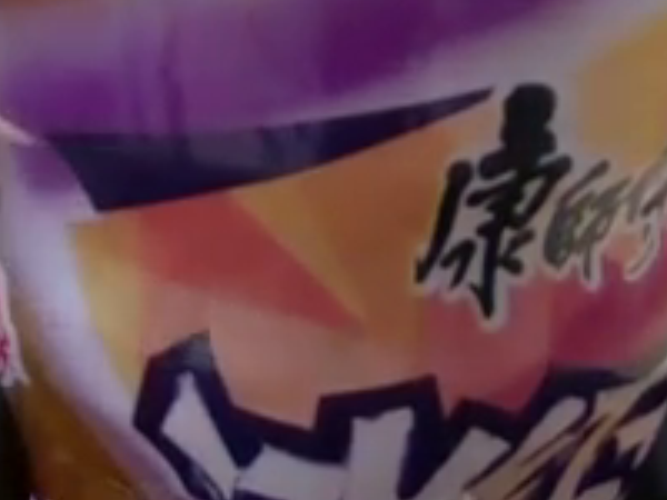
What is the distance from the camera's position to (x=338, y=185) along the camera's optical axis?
6.3cm

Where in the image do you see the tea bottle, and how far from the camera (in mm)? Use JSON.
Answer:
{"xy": [345, 208], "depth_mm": 64}

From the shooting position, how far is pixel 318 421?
72 millimetres

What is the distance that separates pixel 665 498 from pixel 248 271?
0.133 feet

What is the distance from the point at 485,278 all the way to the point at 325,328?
0.034 feet

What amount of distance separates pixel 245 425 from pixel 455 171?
0.02 meters

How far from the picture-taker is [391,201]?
0.211 feet

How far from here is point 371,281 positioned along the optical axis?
0.220 ft

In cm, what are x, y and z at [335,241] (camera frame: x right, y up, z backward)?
(0.0, 0.0, -6.5)

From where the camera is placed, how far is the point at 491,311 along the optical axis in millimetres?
70

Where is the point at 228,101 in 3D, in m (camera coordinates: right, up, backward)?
(-0.006, 0.008, -0.061)

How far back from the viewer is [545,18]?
61 mm

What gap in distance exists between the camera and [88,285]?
0.07 metres

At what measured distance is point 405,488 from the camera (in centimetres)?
7.6
